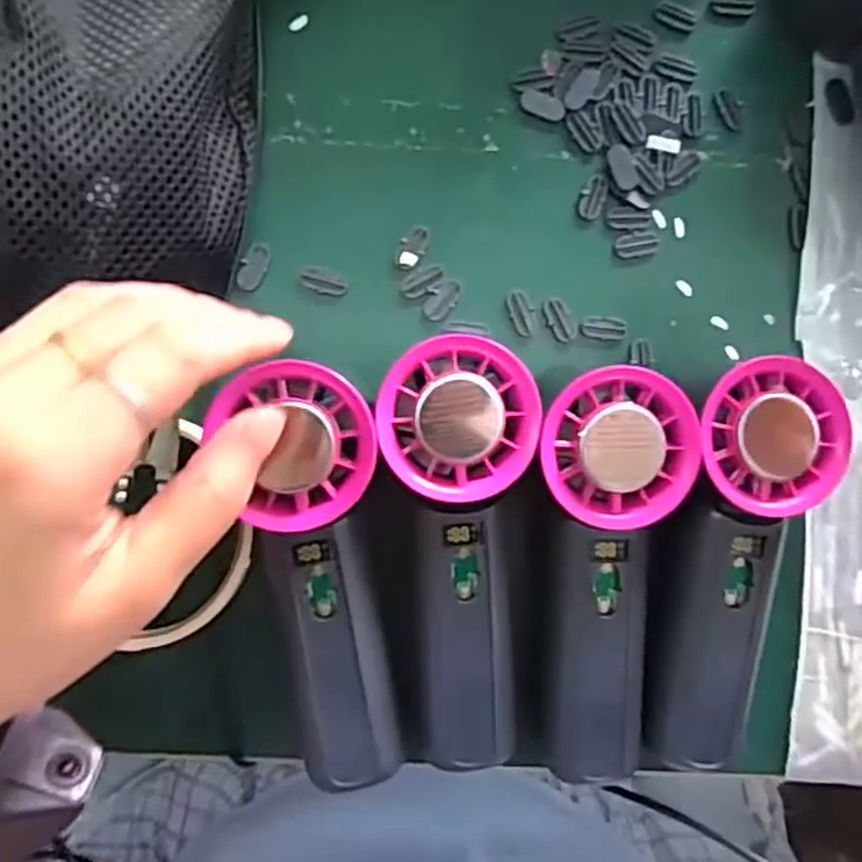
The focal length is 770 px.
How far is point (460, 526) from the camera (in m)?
0.266
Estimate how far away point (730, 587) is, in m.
0.275
